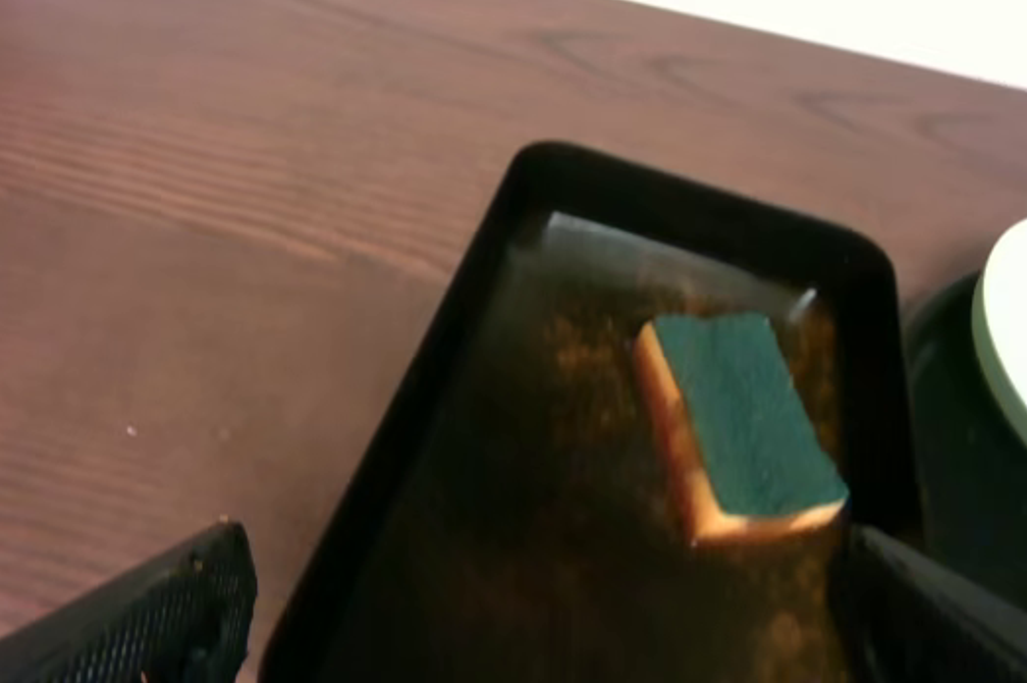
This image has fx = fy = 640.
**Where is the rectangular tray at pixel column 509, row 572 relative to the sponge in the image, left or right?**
left

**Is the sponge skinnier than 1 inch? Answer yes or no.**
no

